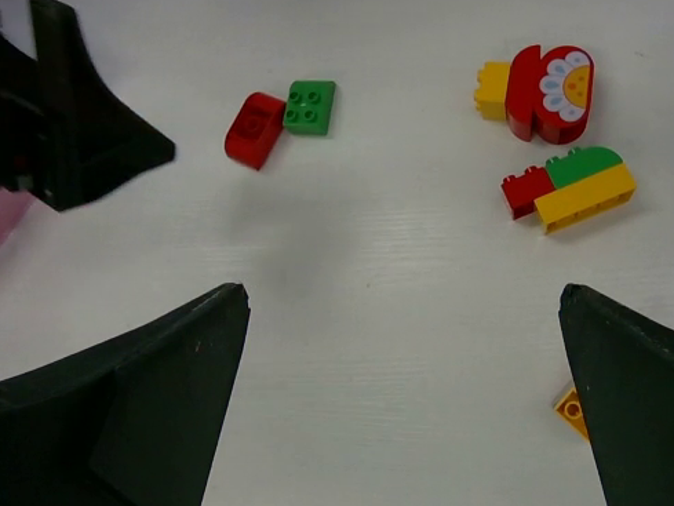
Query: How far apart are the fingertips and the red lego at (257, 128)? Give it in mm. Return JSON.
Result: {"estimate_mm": 322}
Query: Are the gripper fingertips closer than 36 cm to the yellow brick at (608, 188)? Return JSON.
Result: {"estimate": true}
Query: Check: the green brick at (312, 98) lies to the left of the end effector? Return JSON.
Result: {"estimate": true}
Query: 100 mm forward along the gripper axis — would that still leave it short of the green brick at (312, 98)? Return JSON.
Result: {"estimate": true}
